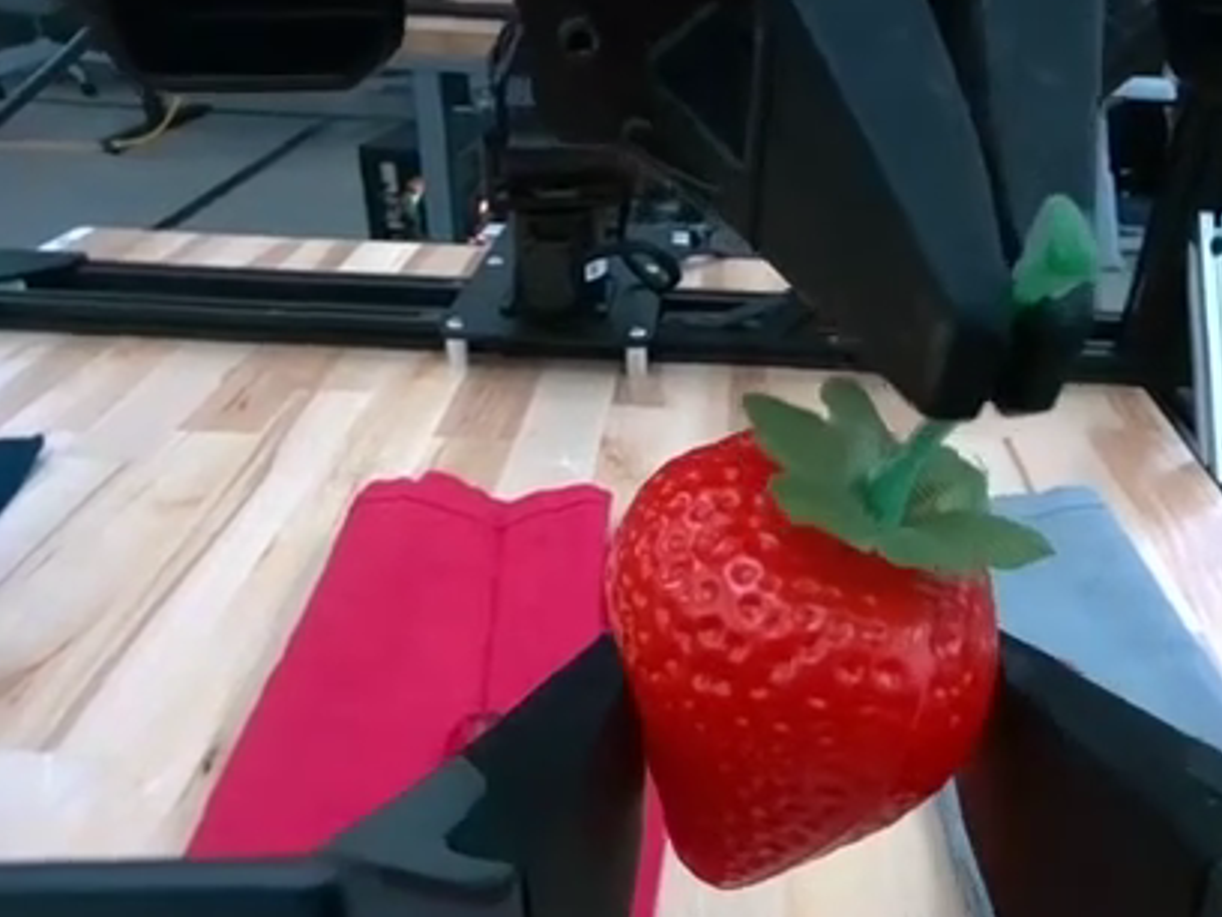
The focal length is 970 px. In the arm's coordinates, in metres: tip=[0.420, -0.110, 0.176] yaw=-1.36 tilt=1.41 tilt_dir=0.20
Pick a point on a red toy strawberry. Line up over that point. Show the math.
Red toy strawberry: pixel (792, 672)
Spot straight below the gripper: (794, 669)
Error right in the image ≈ -0.003 m
Error up in the image ≈ -0.021 m
Image right, in the arm's axes = (cos(yaw), sin(yaw)) = (cos(-1.36), sin(-1.36)) = (0.209, -0.978)
Image up, in the arm's axes = (-sin(yaw), cos(yaw)) = (0.978, 0.209)
Move = error right × image right + error up × image up = -0.003 × (0.209, -0.978) + (-0.021) × (0.978, 0.209) = (-0.021, -0.001) m
Target = tip + move = (0.420, -0.110) + (-0.021, -0.001) = (0.399, -0.111) m
Length of the move = √((-0.021)² + (-0.001)²) = 0.021 m
Already lined up (within 0.02 m)? 0.021 ≥ 0.02, so no
